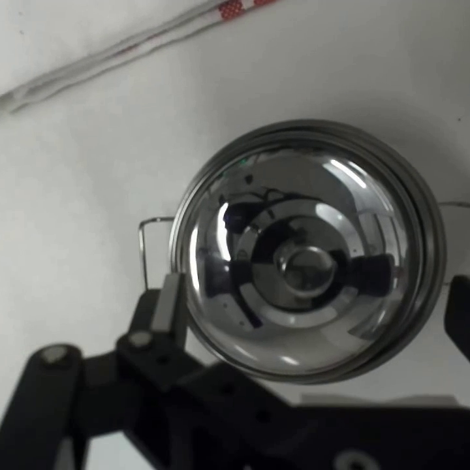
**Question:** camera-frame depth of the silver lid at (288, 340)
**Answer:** Roughly 17.7 centimetres.

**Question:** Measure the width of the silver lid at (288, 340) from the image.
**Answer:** About 9.7 centimetres.

